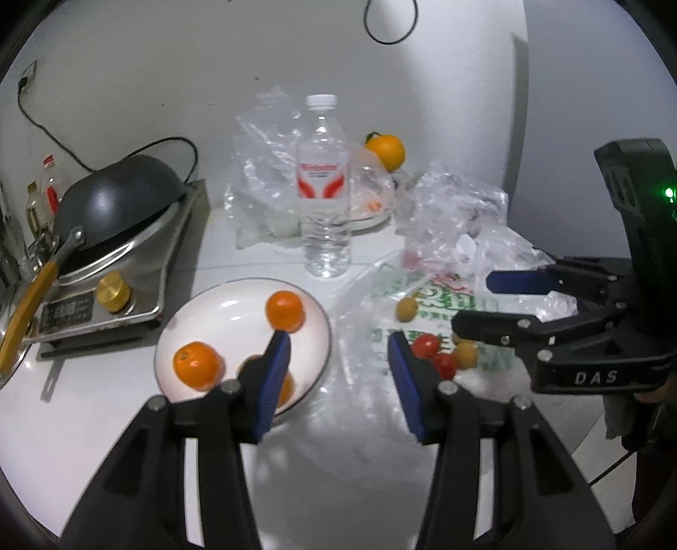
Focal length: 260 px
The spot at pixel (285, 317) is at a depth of 24.3 centimetres.
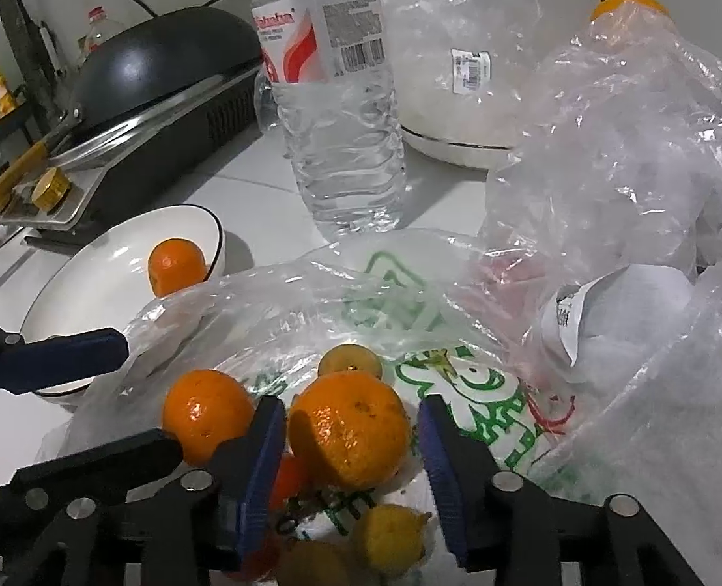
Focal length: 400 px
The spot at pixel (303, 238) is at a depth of 27.4 centimetres.
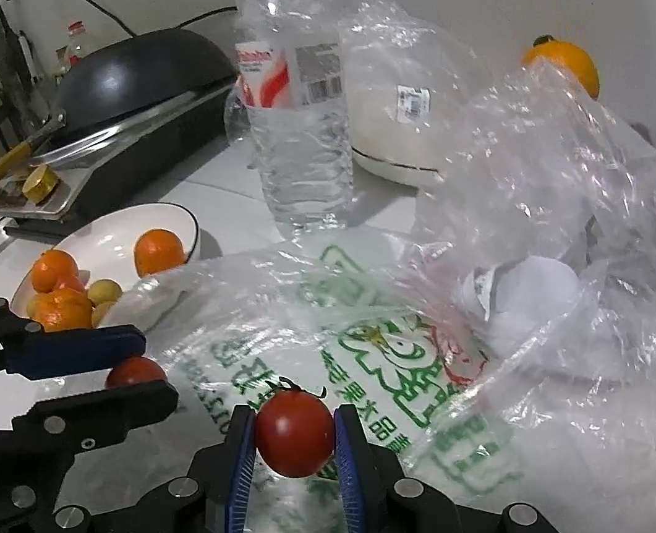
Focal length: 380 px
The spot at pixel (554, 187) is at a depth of 15.2 centimetres.
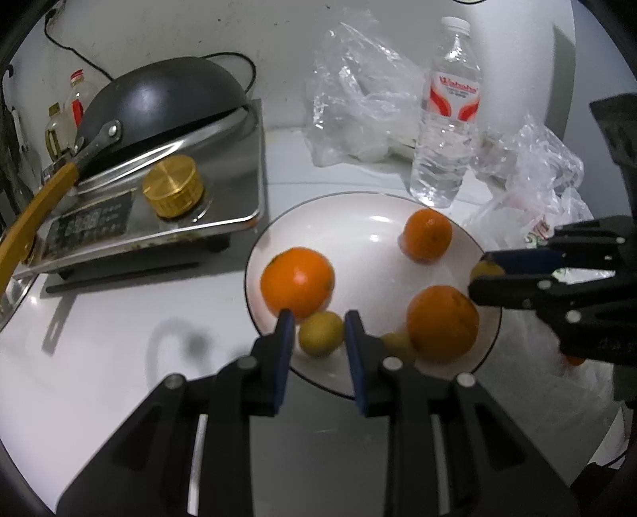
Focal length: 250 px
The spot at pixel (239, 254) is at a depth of 20.8 centimetres.
